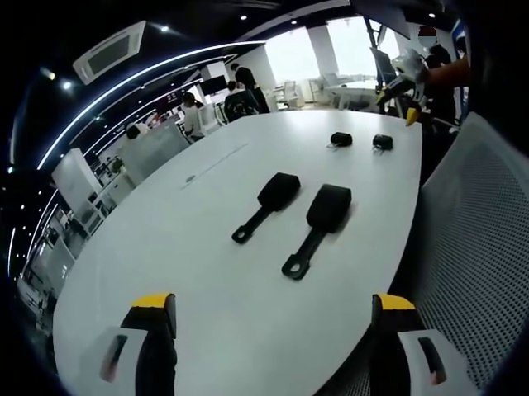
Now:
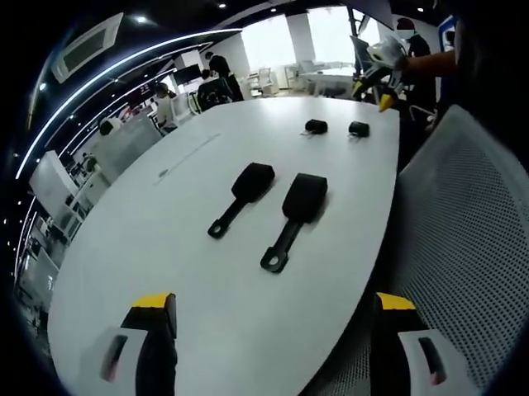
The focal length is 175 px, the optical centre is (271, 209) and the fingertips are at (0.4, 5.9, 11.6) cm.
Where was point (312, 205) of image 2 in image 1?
[336, 215]
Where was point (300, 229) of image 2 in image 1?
[323, 238]
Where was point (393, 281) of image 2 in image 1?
[412, 292]
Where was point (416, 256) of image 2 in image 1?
[437, 269]
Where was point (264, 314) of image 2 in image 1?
[281, 319]
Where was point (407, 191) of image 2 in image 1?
[429, 204]
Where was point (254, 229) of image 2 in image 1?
[278, 237]
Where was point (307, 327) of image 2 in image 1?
[323, 335]
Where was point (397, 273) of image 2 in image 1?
[416, 284]
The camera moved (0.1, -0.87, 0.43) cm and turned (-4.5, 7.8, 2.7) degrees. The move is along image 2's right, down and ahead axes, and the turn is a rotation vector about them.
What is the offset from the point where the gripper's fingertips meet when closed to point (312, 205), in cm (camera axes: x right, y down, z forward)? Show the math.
Match in image 1: (336, 215)
Lens distortion: small
Corrected for the turn = (336, 215) rotated by (4.5, -7.8, -2.7) degrees = (310, 199)
Disparity in y = 199 - 205 = -6 px, too small to triangulate
Depth by eye: about 23.6 cm
Right of the camera = (x - centre x) * depth / focal length = (312 - 271) * 23.6 / 175 = 5.5 cm
Down from the camera = (y - centre y) * depth / focal length = (205 - 209) * 23.6 / 175 = -0.5 cm
Offset = (right, down, depth) - fingertips = (5.5, -0.5, 23.6) - (0.4, 5.9, 11.6) = (5.1, -6.4, 12.0) cm
Between the fingers? no
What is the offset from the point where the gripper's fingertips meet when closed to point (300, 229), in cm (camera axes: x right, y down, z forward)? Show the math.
Match in image 1: (323, 238)
Lens distortion: small
Corrected for the turn = (323, 238) rotated by (4.5, -7.8, -2.7) degrees = (299, 222)
Disparity in y = 222 - 229 = -7 px, too small to triangulate
Depth by eye: about 24.3 cm
Right of the camera = (x - centre x) * depth / focal length = (300 - 271) * 24.3 / 175 = 4.0 cm
Down from the camera = (y - centre y) * depth / focal length = (229 - 209) * 24.3 / 175 = 2.8 cm
Offset = (right, down, depth) - fingertips = (4.0, 2.8, 24.3) - (0.4, 5.9, 11.6) = (3.6, -3.1, 12.7) cm
Between the fingers? no
